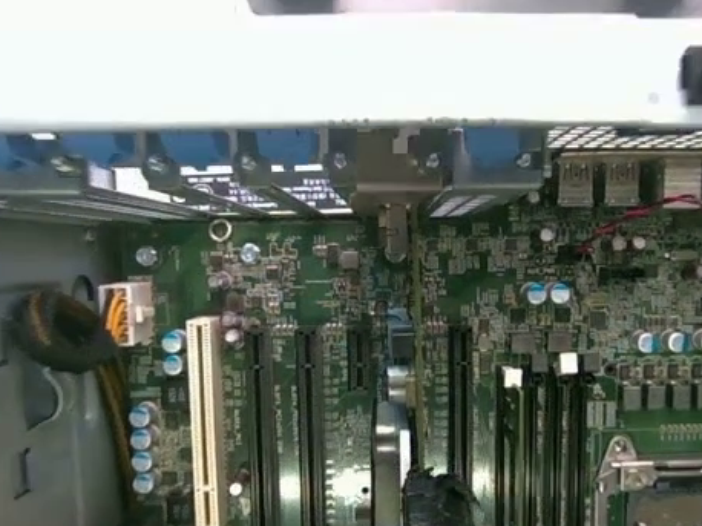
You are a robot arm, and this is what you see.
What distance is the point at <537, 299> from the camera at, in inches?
The camera is 9.2 in from the point at <537, 299>.

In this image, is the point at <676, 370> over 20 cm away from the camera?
yep

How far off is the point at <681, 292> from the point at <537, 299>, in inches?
2.5 in or so.

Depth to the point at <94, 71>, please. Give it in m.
0.097 m or so.

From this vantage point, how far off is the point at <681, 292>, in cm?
That's 23.7 cm.

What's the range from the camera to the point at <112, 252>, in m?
Maybe 0.252 m.

